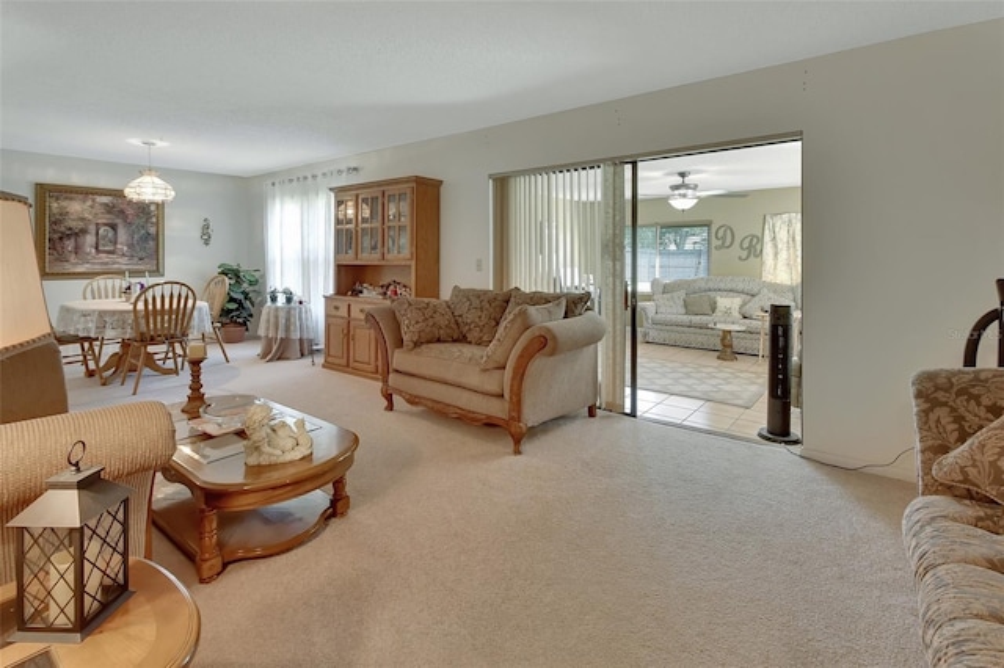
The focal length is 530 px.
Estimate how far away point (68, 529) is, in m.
0.877
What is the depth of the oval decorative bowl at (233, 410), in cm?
272.6
